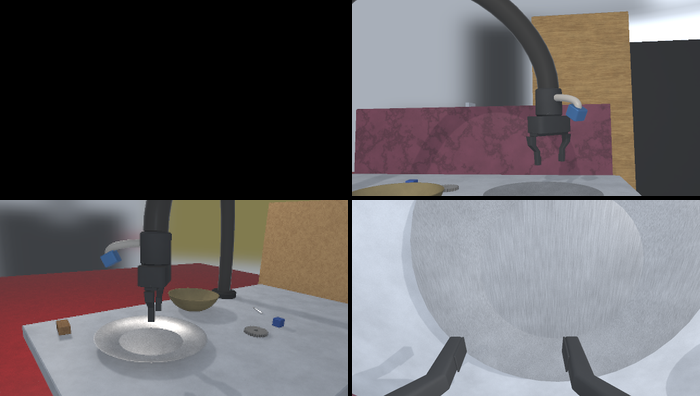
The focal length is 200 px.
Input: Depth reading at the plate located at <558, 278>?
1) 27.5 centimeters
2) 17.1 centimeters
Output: 2
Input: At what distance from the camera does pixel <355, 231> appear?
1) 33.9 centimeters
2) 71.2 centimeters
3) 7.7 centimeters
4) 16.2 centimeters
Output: 4
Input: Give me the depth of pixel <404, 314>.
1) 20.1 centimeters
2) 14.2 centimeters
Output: 1
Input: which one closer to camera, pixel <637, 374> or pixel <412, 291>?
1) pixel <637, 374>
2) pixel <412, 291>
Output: 2
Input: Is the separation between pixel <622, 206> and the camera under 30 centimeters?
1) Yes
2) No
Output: 1
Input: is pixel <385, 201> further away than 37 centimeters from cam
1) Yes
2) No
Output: 2
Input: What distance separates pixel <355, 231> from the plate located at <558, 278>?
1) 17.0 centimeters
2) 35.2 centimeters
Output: 1
